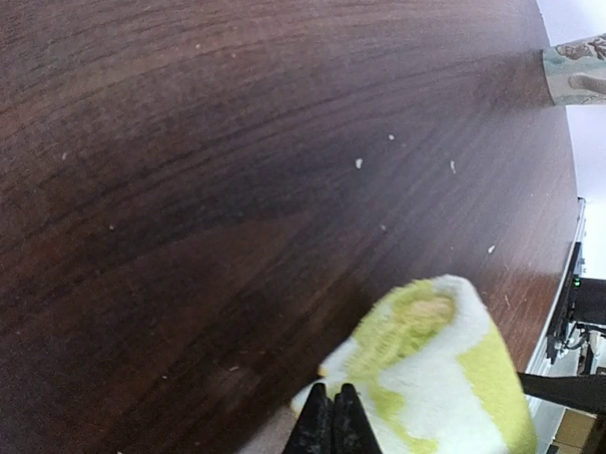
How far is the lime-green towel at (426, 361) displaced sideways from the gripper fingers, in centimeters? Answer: Looks like 2.8 cm right.
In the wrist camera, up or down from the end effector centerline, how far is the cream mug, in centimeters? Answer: 12.9 cm up in the wrist view.
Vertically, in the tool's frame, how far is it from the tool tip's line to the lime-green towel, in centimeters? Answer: Target offset 1.1 cm up.
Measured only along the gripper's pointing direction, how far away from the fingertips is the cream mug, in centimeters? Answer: It's 24.0 cm.
